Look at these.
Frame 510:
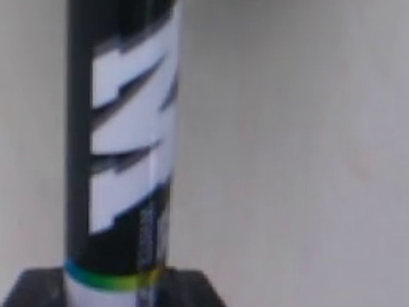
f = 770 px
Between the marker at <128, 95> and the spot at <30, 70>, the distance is 7 cm.
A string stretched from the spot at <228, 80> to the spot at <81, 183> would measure 7 cm.
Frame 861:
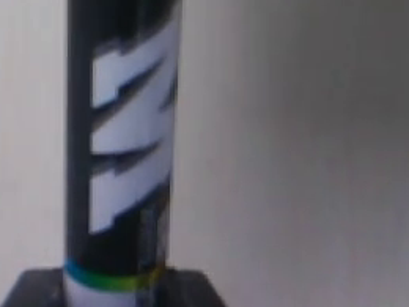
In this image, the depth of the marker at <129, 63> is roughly 9 cm.
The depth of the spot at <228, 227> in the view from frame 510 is 17 cm.
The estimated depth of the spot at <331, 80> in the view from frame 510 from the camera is 15 cm.
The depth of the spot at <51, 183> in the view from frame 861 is 16 cm.
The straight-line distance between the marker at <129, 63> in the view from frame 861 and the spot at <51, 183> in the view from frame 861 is 8 cm.
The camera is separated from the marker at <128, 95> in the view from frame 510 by 9 cm.
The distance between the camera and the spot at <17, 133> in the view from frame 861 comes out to 16 cm.
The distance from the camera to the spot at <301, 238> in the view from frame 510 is 17 cm.
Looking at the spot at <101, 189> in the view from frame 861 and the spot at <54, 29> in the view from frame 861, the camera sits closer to the spot at <101, 189> in the view from frame 861.
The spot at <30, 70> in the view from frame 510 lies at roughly 15 cm from the camera.
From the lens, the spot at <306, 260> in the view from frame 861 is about 15 cm away.
